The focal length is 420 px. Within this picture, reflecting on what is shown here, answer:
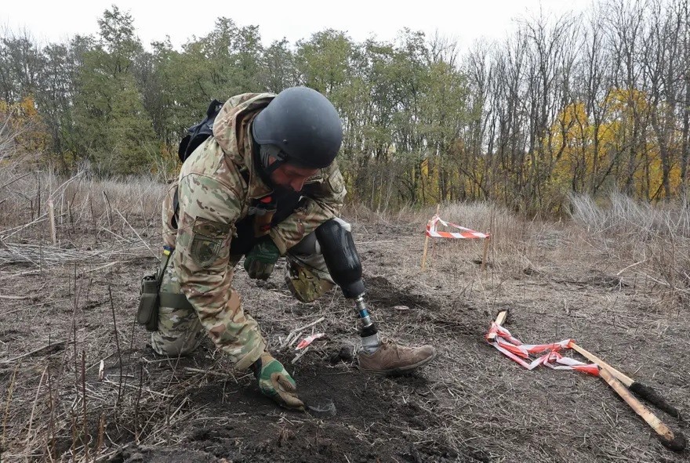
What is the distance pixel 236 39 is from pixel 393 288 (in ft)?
78.8

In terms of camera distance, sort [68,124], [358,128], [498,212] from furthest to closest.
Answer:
1. [68,124]
2. [358,128]
3. [498,212]

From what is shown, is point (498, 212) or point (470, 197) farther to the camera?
point (470, 197)

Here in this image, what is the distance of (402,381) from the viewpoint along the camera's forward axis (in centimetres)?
231

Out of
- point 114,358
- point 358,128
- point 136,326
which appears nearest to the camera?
point 114,358

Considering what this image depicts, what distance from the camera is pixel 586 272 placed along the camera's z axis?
5289 millimetres

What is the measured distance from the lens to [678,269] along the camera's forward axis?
4043 mm

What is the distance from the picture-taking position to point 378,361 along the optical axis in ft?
7.60

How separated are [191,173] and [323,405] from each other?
4.01 ft

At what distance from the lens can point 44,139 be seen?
630 inches

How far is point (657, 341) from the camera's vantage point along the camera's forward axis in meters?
2.97

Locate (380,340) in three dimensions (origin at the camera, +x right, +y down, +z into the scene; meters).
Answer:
(0.20, 0.61, 2.36)

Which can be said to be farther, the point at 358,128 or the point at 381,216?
the point at 358,128

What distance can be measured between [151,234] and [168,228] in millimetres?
4363

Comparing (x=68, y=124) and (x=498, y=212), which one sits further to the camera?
(x=68, y=124)

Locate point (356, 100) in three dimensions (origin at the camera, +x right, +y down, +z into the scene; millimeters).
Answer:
(463, -5338, 17172)

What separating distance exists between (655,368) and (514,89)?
16932mm

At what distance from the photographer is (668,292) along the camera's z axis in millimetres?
3830

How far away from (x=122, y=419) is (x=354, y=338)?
4.87 feet

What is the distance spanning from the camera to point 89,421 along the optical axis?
1.71 metres

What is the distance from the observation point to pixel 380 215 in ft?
41.3

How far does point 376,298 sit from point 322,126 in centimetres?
224

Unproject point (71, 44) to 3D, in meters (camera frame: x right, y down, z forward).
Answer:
(-15.20, -10.43, 23.44)
